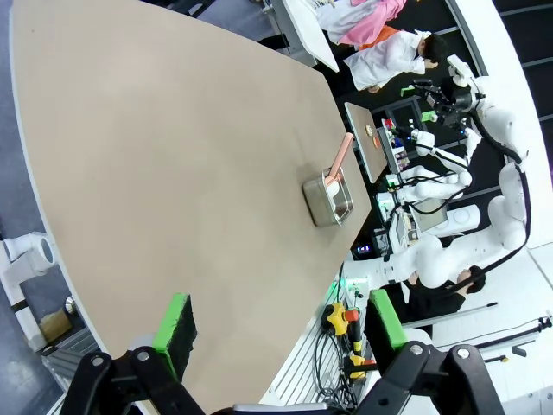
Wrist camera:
From the pan at pixel column 327, row 199 to the table at pixel column 155, row 156 it is 39.7 cm.
The table at pixel column 155, row 156 is at a depth of 34.4 cm.
Seen from the camera, the spot at pixel column 279, row 284 lies at a depth of 50.5 cm.
The photo places the spot at pixel column 498, row 326 at a depth of 247.3 cm.
The distance from the camera to the pan at pixel column 327, row 199 comes out to 65.2 cm.
Between the spot at pixel column 108, row 15 and the spot at pixel column 13, row 308, the one closer to the camera is the spot at pixel column 108, row 15.
Of the spot at pixel column 509, row 75 and the spot at pixel column 309, row 201, the camera is closer to the spot at pixel column 309, row 201.
From the spot at pixel column 498, row 326 to the spot at pixel column 477, row 117 it is 286.5 cm.
